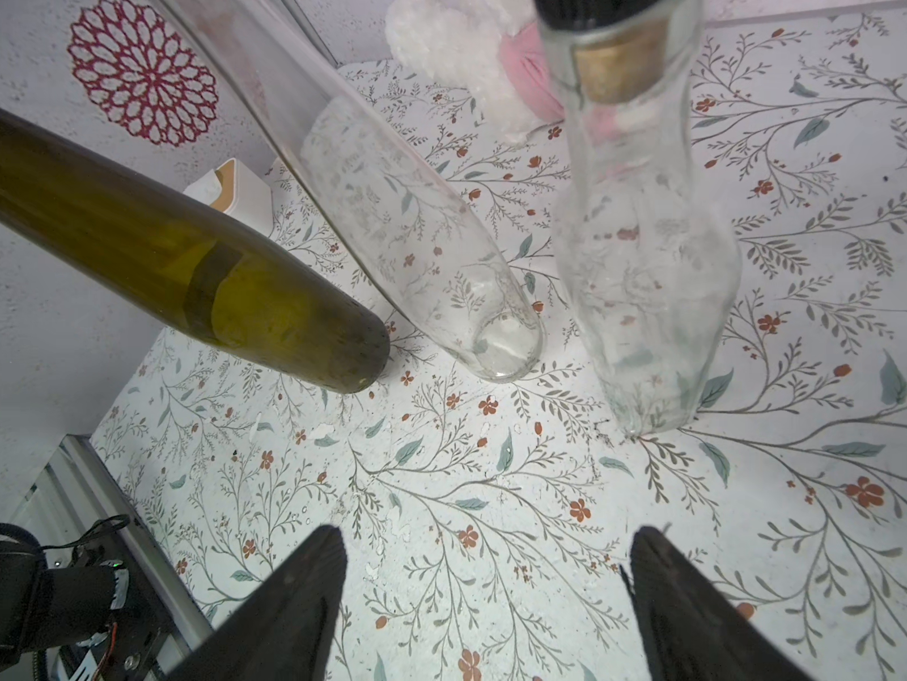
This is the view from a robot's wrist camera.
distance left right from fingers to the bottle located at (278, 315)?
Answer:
Left by 13.8cm
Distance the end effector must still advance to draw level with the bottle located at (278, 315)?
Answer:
~16.3cm
